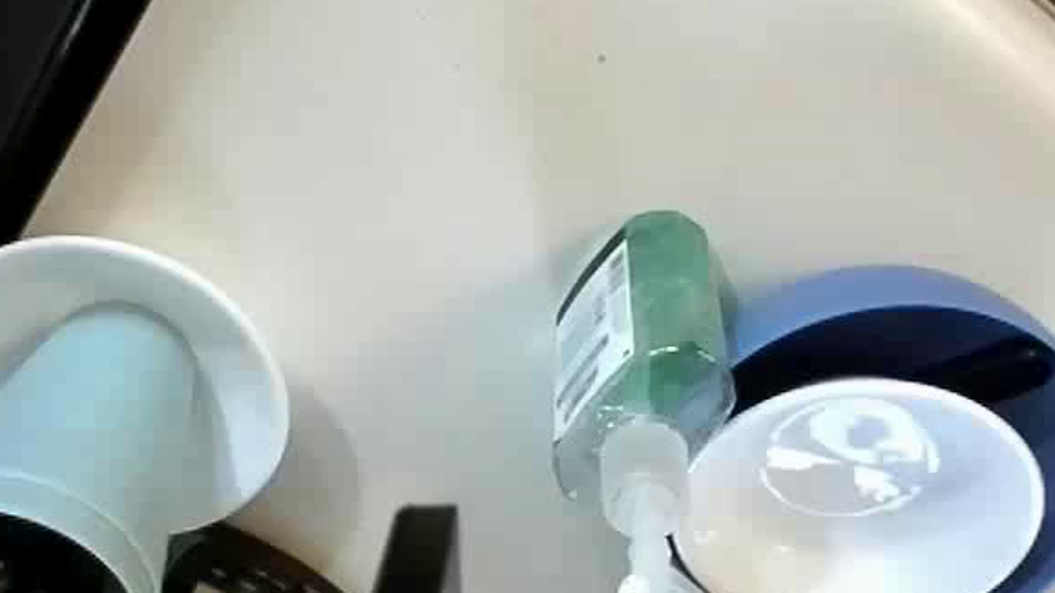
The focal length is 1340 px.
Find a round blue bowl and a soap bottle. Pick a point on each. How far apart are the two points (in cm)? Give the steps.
Round blue bowl: at (866, 318), depth ≈ 45.4 cm
Soap bottle: at (639, 323), depth ≈ 43.0 cm
Gap across the image ≈ 7.8 cm
Depth gap = 45.4 - 43.0 = 2.4 cm
Straight-line distance = √(gap across the image² + depth gap²) = √(7.8² + 2.4²) = 8.2 cm
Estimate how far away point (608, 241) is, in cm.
50.0
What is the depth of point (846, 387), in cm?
45.5
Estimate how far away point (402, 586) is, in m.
0.134
